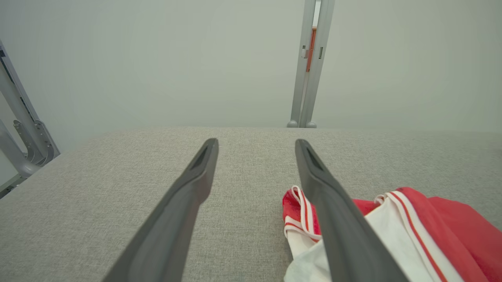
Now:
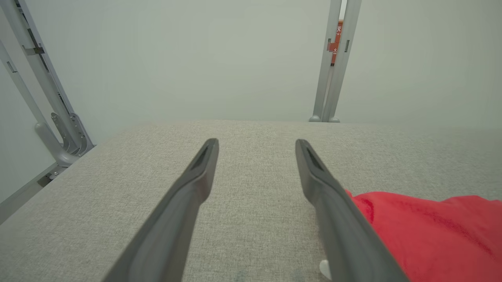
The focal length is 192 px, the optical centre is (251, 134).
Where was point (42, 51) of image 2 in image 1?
[3, 55]
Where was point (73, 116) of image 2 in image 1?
[38, 124]
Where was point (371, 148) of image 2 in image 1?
[341, 153]
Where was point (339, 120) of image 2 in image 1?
[315, 125]
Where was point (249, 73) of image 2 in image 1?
[225, 79]
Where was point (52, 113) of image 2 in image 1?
[15, 121]
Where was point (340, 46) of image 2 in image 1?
[314, 52]
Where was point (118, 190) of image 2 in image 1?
[72, 206]
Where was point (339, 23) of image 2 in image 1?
[313, 30]
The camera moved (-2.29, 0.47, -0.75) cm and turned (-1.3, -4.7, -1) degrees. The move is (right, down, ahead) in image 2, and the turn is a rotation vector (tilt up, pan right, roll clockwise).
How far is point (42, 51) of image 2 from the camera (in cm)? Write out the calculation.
In image 1: (3, 55)
Lens distortion: too large to triangulate
Depth ≈ 64.2 cm
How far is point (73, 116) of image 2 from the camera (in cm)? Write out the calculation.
In image 1: (38, 124)
Lens distortion: too large to triangulate
Depth ≈ 77.8 cm
